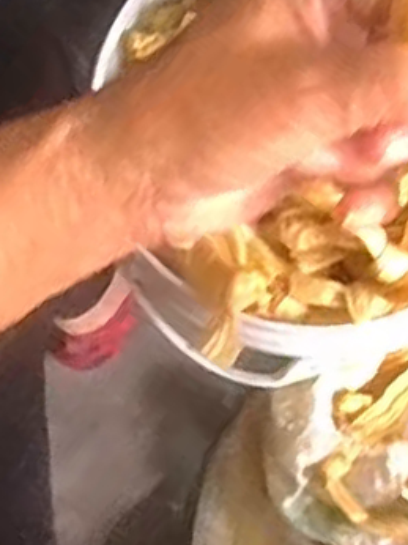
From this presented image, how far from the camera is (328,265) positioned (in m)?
0.524

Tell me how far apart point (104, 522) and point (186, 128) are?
1.814 feet

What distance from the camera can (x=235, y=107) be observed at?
0.804ft

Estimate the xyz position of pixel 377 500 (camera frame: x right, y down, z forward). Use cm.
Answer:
(12.1, 15.6, 68.3)

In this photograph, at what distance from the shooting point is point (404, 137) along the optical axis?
0.840ft

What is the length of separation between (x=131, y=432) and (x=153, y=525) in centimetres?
7.1

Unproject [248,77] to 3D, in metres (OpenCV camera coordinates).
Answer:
(0.012, -0.052, 0.244)

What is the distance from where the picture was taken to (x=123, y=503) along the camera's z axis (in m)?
0.748

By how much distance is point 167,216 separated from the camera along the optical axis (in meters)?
0.273

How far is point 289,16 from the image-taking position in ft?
0.842

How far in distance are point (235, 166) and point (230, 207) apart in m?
0.025

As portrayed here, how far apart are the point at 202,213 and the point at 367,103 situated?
6.3 centimetres

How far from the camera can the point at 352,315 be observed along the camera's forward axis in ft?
1.644

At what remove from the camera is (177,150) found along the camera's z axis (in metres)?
0.252

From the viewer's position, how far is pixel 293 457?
66.9cm

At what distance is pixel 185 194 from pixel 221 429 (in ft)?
1.643

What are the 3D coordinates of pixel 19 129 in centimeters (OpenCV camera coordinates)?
(-5.3, -4.1, 26.7)

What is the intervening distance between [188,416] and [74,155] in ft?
1.656
